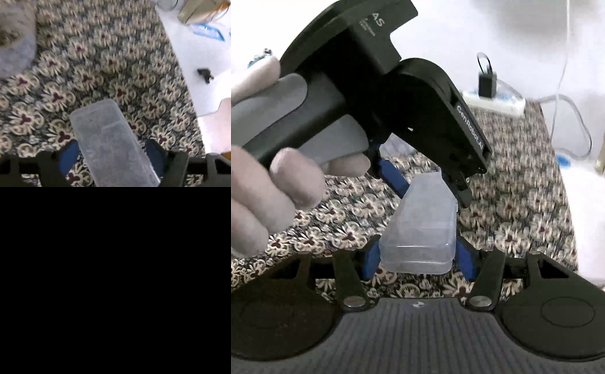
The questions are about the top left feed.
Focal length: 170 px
From the paper bag located at x=200, y=1 to the patterned tablecloth located at x=87, y=44 it is 53.9 cm.
Between the patterned tablecloth located at x=87, y=44 and the point at x=47, y=173, the lens is nearest to the point at x=47, y=173.
The grey cup located at x=6, y=40 sits 21.4 cm from the camera.
From where the picture was taken, the point at x=12, y=57 is about 17.0 cm away.
Between the point at x=15, y=26 and the paper bag located at x=200, y=1, the greater distance from the camera belongs to the paper bag located at x=200, y=1.
The point at x=125, y=55 is at a depth of 27.7 cm.
Between the point at x=37, y=101 and the point at x=139, y=40, the one more in the foreground is the point at x=37, y=101.
The 3D distance between the grey cup located at x=6, y=40 and the point at x=37, y=101 comes to 11.6 cm.
